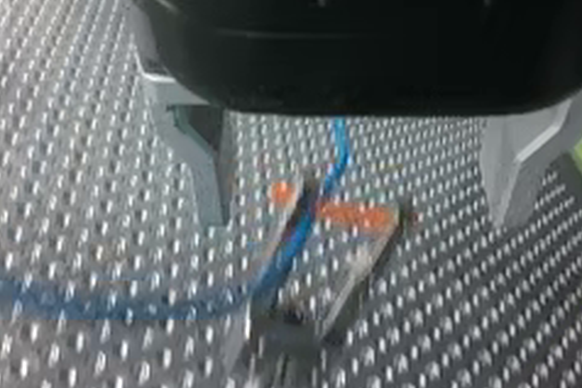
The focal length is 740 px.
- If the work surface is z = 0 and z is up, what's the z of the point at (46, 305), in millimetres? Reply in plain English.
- Its height is 0mm.
